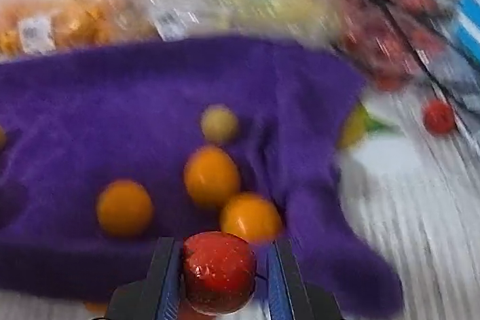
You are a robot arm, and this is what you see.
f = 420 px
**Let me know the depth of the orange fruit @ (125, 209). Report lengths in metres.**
0.233m

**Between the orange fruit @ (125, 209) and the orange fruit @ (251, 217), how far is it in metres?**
0.074m

